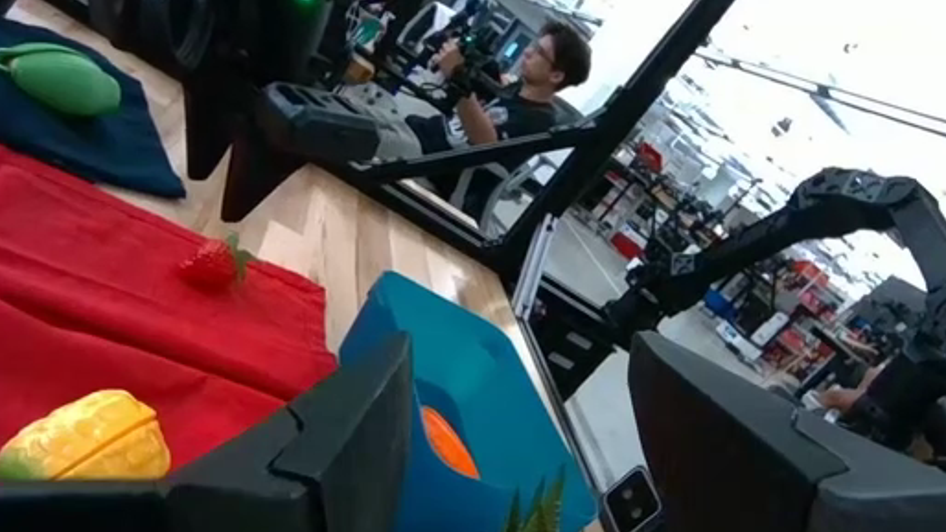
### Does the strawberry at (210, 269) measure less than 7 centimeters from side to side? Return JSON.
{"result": true}

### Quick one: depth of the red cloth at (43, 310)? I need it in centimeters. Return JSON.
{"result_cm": 28.8}

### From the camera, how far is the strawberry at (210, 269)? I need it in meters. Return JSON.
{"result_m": 0.391}

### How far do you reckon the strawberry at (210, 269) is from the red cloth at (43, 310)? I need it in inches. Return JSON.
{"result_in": 4.3}

